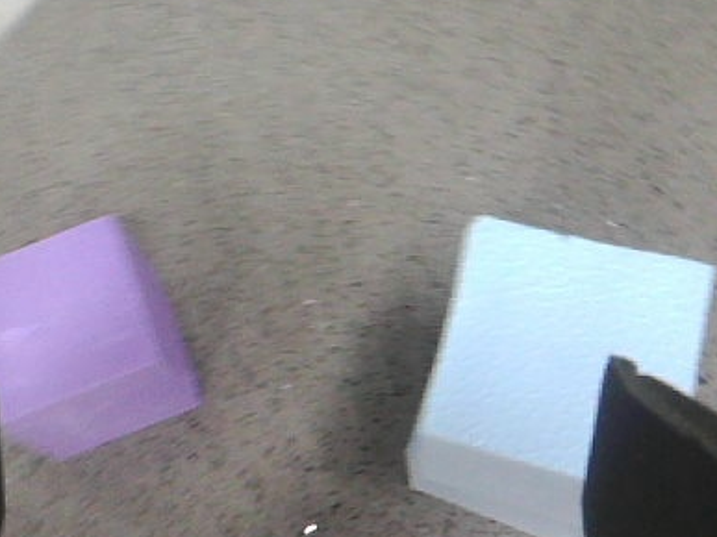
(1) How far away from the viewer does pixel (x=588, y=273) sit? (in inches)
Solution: Approx. 8.9 inches
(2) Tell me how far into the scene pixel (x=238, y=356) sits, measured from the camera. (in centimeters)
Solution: Approx. 35.1 centimeters
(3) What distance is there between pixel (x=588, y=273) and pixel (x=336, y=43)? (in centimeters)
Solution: Approx. 21.7 centimeters
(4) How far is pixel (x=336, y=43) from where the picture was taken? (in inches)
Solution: Approx. 16.0 inches
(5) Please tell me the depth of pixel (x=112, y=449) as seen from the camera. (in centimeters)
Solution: Approx. 34.0 centimeters
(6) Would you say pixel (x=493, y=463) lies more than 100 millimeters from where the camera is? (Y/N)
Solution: Y
